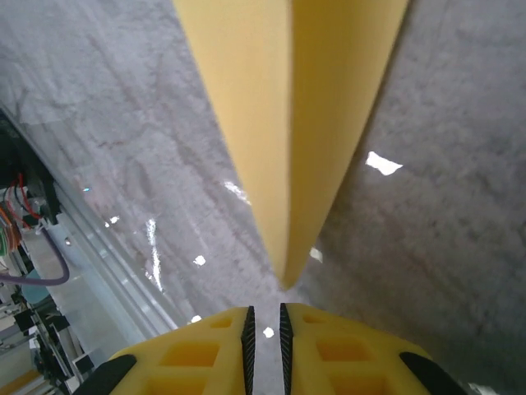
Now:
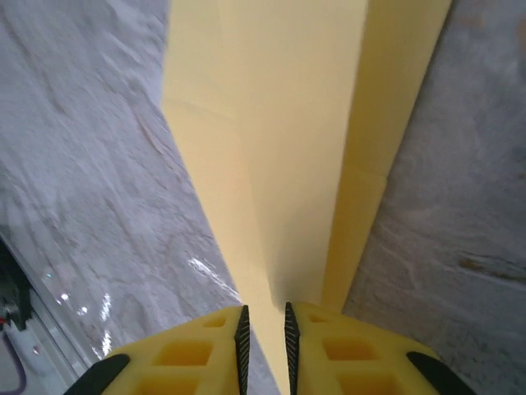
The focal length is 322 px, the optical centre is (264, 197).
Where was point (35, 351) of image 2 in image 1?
[68, 242]
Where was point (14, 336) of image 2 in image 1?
[52, 232]
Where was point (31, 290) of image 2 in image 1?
[55, 184]
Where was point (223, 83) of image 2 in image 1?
out of view
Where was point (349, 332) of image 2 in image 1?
on the gripper
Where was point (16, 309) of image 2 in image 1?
[44, 202]
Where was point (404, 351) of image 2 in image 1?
on the gripper
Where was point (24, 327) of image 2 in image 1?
[56, 222]
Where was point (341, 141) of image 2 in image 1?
out of view
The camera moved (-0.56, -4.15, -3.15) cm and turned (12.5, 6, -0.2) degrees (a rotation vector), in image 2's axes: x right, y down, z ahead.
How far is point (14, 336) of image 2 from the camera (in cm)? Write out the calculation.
In image 1: (52, 232)
Lens distortion: small
Without the rotation = (52, 232) rotated by (-12.5, -6, 0.2) degrees = (-14, 311)
Parallax in x = -14 - 14 = -28 px
Pixels from centre = -14 - 264 = -278 px
Depth = (focal length * move right - pixels from centre * move ahead) / parallax = (322 * (-0.56) - (-278) * (-3.15)) / (-28) = (-180.32 - 875.7) / (-28) = -1056.02 / (-28) = 37.7 cm
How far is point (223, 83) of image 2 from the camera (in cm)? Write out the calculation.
In image 1: out of view, so can't triangulate
Estimated depth: about 10.8 cm
